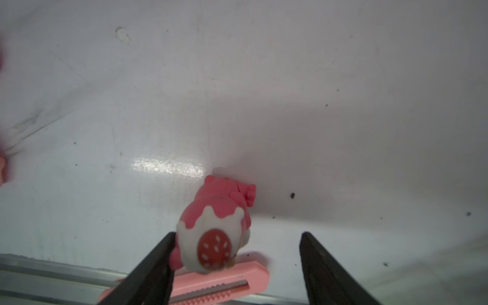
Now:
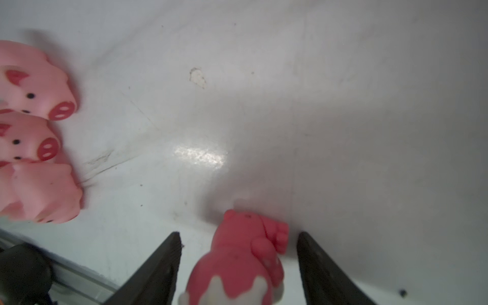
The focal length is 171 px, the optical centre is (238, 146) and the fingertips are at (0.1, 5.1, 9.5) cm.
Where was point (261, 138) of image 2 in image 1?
[180, 85]
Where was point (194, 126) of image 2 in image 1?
[123, 79]
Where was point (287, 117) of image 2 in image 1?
[197, 65]
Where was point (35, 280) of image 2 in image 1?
out of view
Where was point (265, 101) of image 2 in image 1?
[179, 53]
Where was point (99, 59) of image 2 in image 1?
[23, 18]
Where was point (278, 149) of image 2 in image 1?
[194, 93]
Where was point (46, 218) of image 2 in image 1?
out of view
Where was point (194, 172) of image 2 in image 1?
[127, 123]
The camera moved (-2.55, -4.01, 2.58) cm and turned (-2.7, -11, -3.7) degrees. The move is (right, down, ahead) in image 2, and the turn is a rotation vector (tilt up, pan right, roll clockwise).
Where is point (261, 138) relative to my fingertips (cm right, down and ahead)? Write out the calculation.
Match in image 1: (180, 85)
Lens distortion: small, but non-square pixels can throw off triangulation
Depth ~ 8.8 cm
Right of the camera = (x - centre x) * depth / focal length = (261 - 238) * 8.8 / 171 = 1.2 cm
Down from the camera = (y - centre y) * depth / focal length = (138 - 146) * 8.8 / 171 = -0.4 cm
Offset = (right, down, depth) - fingertips = (1.2, -0.4, 8.8) - (0.1, 5.1, 9.5) = (1.1, -5.5, -0.7) cm
Is that point where the fingertips would close? no
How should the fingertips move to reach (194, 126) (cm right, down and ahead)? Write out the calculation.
Match in image 1: (123, 79)
Lens distortion: small
Corrected for the turn = (123, 79) rotated by (2.7, 11, 3.7) degrees = (168, 71)
Parallax in y = 71 - 126 = -55 px
Pixels from centre = 71 - 146 = -75 px
Depth = (focal length * move down - pixels from centre * move ahead) / parallax = (171 * (-4.01) - (-75) * 2.58) / (-55) = (-685.71 - (-193.5)) / (-55) = -492.21 / (-55) = 8.9 cm
Right of the camera = (x - centre x) * depth / focal length = (194 - 238) * 8.9 / 171 = -2.3 cm
Down from the camera = (y - centre y) * depth / focal length = (126 - 146) * 8.9 / 171 = -1.0 cm
Offset = (right, down, depth) - fingertips = (-2.3, -1.0, 8.9) - (0.1, 5.1, 9.5) = (-2.4, -6.1, -0.6) cm
Is that point where the fingertips would close? no
